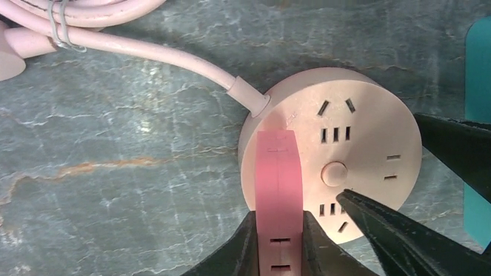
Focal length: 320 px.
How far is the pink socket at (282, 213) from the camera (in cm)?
11.1
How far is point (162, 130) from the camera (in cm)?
17.6
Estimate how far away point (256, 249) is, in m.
0.097
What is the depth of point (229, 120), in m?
0.179
